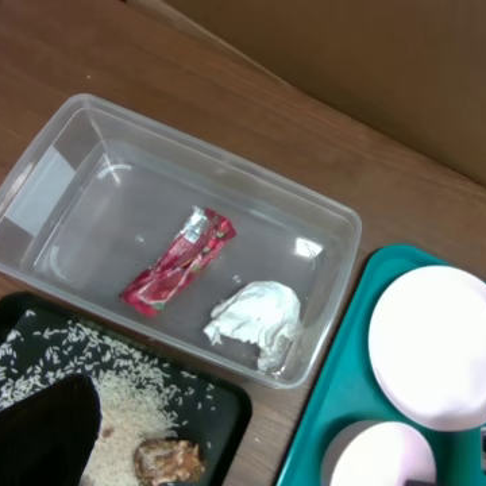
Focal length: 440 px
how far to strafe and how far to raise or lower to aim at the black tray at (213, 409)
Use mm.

101 to the left / 287 down

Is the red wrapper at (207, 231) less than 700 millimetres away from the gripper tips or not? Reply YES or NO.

YES

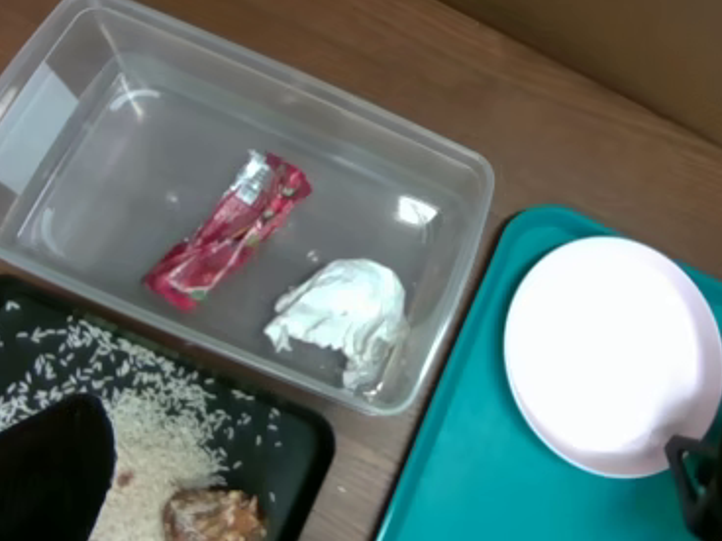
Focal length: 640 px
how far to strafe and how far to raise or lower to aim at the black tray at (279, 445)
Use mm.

101 to the left / 287 down

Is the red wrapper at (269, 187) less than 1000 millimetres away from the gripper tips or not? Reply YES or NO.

YES

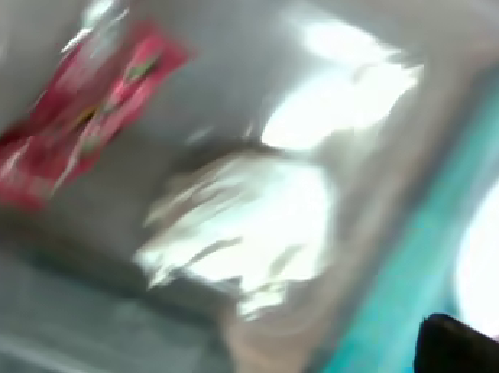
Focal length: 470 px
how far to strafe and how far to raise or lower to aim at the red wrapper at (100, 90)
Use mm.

44 to the left / 6 up

